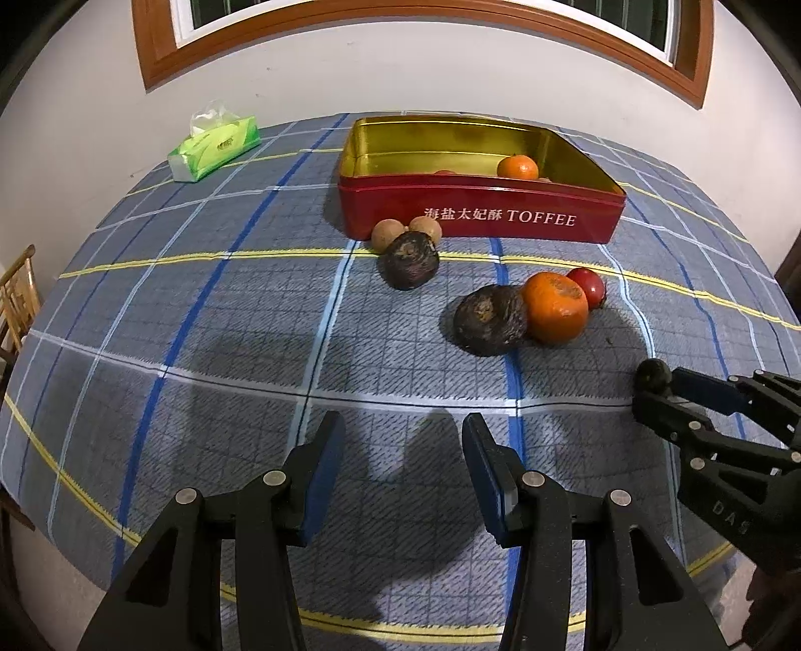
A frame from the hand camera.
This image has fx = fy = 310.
1. Toward which side of the frame must the orange at 557,308 be moved to get to the green tissue pack? Say left or right. Return JSON.
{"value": "left"}
2. Which way, closer to the camera or farther from it, must the green tissue pack be carried to arrive at the dark round fruit at 490,322? Return JSON.
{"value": "closer"}
3. Destination is the tomato at 585,276. Moving the green tissue pack there: closer to the camera or farther from the camera? Return JSON.
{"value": "closer"}
4. If the robot picked up the green tissue pack, which horizontal direction would it need to carry it to reach the tomato at 585,276? Return JSON.
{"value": "right"}
5. Do you think the dark round fruit at 490,322 is too wide for the gripper fingers if they open to 2.4 inches? Return JSON.
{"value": false}
6. To place the green tissue pack at the dark round fruit at 490,322, which direction across the image would it travel, left or right? Return JSON.
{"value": "right"}
7. Quick one: is the green tissue pack farther from the lens than the orange at 557,308, or closer? Return JSON.
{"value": "farther"}
8. With respect to the green tissue pack, does the orange at 557,308 appear down or up in the frame? Return JSON.
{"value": "down"}
